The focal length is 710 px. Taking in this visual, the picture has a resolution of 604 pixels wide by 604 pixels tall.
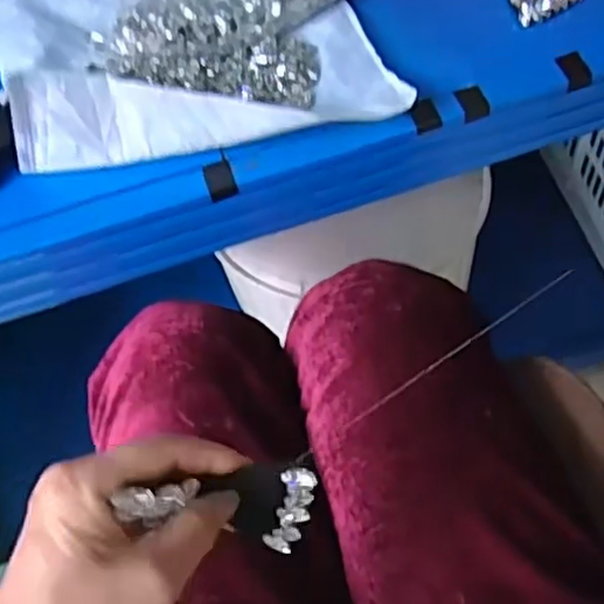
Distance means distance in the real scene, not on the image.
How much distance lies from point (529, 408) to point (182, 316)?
0.815 feet

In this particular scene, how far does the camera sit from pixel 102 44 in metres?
0.50

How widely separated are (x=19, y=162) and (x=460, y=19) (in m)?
0.29

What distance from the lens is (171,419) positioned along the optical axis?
17.61 inches

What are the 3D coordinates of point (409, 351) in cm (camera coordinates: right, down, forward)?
(6.8, 3.1, 44.2)

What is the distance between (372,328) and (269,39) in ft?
0.64

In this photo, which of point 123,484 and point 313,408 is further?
point 313,408

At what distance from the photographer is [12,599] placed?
0.25 m

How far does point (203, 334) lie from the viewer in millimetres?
485

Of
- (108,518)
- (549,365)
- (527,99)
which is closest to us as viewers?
(108,518)

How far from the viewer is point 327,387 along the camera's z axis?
46.2cm

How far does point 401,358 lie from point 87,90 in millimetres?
234

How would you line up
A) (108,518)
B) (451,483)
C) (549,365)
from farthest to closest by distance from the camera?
1. (549,365)
2. (451,483)
3. (108,518)

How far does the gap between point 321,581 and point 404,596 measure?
2.24 inches

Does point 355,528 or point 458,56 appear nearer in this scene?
point 355,528

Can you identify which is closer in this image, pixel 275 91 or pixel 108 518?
pixel 108 518

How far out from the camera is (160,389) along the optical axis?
0.46 meters

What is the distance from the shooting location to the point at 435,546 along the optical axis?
0.39 meters

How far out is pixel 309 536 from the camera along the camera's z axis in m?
0.43

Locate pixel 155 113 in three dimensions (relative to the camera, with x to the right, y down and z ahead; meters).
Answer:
(-0.081, -0.105, 0.430)

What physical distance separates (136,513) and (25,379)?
0.79 metres

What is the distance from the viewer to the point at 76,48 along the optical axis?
0.50 metres

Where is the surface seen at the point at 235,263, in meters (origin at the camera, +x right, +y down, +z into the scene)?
(-0.067, -0.038, 0.769)
